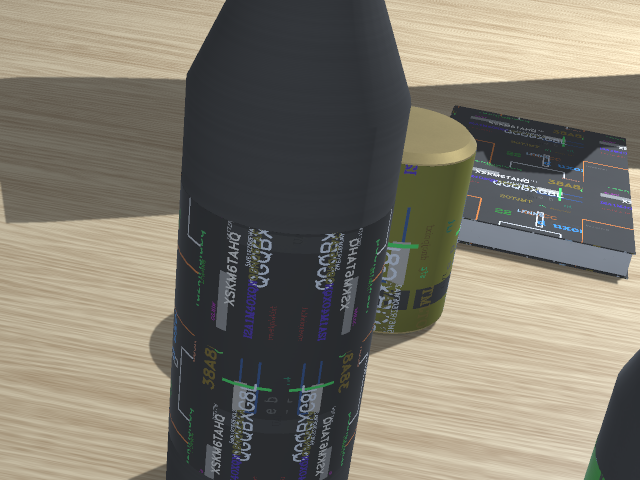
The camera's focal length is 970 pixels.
Along the camera's viewing axis, the book at (548, 193) is 0.682 m out.
Depth-wise, the spot at pixel (385, 315) exceeds the spot at pixel (284, 237) by 0.213 m.
The depth of the spot at pixel (470, 443) is 0.465 m.
Along the optical axis, the spot at pixel (416, 299) is offset behind the spot at pixel (205, 290) by 0.192 m.
Comparing the spot at pixel (304, 319) and the spot at pixel (602, 96), the smaller distance from the camera belongs to the spot at pixel (304, 319).
From the spot at pixel (470, 443) to the spot at pixel (205, 290) it is 0.190 m.
